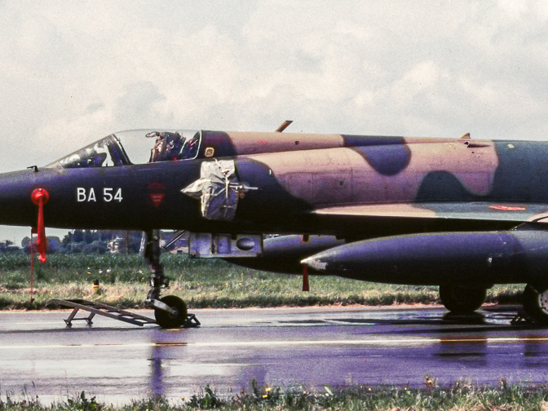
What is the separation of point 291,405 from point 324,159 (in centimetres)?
1016

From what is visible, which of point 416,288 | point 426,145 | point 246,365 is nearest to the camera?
point 246,365

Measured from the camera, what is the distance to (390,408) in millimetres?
8800

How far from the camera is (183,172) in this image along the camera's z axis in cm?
1822

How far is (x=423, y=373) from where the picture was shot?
1171 centimetres

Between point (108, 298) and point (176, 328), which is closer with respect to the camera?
point (176, 328)

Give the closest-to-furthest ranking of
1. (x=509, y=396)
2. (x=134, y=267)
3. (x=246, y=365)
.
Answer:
(x=509, y=396), (x=246, y=365), (x=134, y=267)

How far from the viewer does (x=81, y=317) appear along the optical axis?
19309 mm

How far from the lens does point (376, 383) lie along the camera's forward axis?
35.6 ft

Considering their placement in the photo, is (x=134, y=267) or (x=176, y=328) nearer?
(x=176, y=328)

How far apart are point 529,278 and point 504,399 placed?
8.37m

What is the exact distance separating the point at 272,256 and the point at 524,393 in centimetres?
1168

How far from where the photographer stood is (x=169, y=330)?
16821mm

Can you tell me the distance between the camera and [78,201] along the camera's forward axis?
694 inches

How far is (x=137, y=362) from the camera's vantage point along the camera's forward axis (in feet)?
41.9

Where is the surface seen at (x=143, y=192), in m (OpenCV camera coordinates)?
(-2.27, -0.22, 17.94)

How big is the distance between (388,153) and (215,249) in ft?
12.4

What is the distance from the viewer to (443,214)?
18.6m

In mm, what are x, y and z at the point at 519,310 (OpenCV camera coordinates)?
(5404, 2311, 22020)

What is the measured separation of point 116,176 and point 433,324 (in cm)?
621

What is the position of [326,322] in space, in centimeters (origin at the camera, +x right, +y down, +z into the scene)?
(98, 216, 1865)

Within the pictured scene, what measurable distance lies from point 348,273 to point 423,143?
183 inches

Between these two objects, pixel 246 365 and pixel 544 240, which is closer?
pixel 246 365
